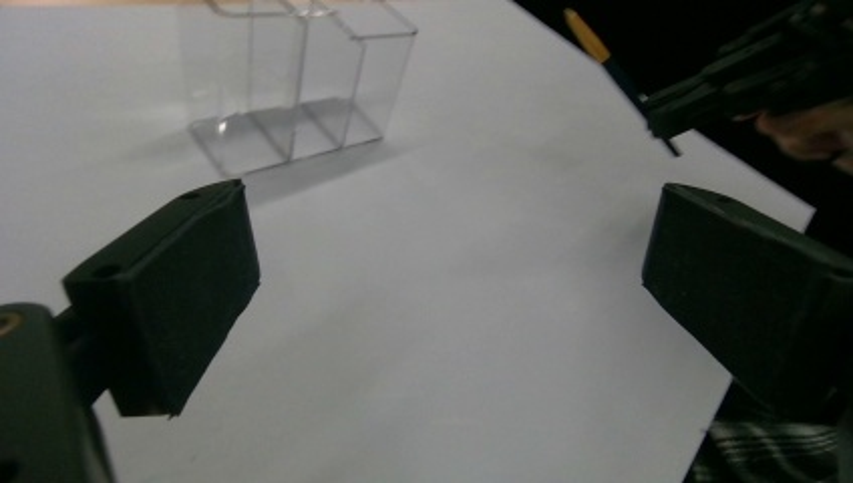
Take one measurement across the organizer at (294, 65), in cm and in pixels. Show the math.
Actual size ~ 12.9 cm
Opposite edges: (188, 88), (397, 88)
Size in pixels = 397 - 188 = 209 px
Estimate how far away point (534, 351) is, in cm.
25.4
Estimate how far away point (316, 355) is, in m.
0.211
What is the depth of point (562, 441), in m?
0.222
